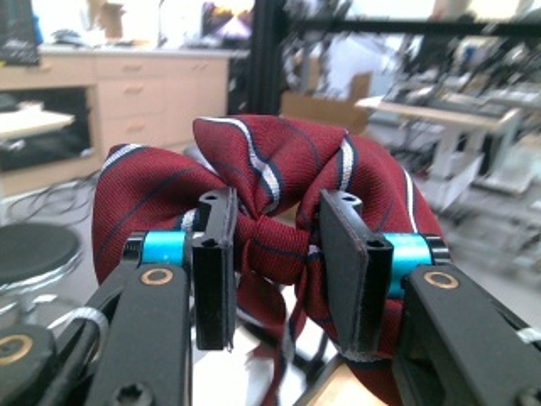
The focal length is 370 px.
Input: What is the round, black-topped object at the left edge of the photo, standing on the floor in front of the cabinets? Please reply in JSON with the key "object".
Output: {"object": "stool"}
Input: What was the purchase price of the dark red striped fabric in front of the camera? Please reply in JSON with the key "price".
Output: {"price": "cannot be determined from the photo"}
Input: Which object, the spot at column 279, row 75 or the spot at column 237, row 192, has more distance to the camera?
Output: The spot at column 279, row 75.
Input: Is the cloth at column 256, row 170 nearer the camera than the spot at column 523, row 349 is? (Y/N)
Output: N.
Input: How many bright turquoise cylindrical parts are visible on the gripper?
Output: Two parts.
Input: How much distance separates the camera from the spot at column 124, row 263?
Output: 7.8 cm.
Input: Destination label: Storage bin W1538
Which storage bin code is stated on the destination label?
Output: W1538
